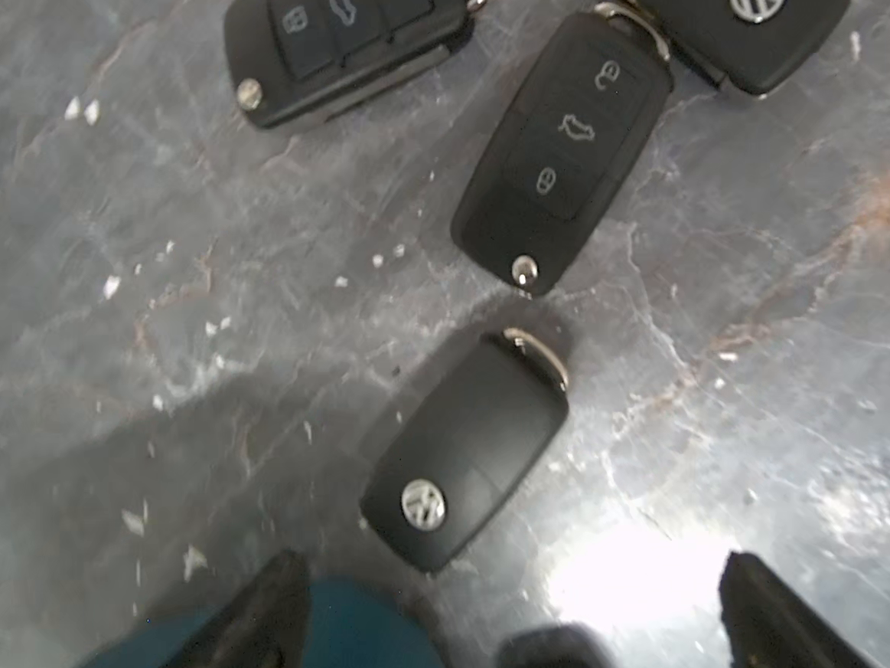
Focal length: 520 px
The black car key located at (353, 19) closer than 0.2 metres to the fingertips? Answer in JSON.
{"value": true}

